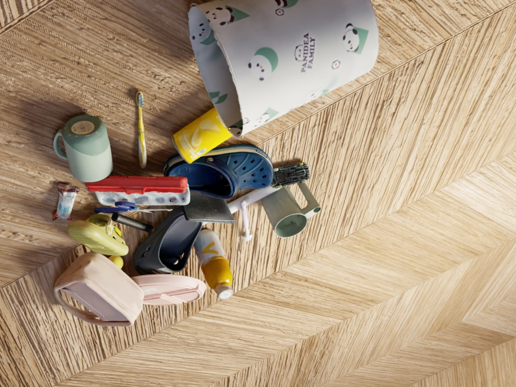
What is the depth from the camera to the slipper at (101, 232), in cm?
114.6
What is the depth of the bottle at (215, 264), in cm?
126.0
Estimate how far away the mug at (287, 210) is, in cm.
125.2
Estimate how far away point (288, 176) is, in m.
1.198
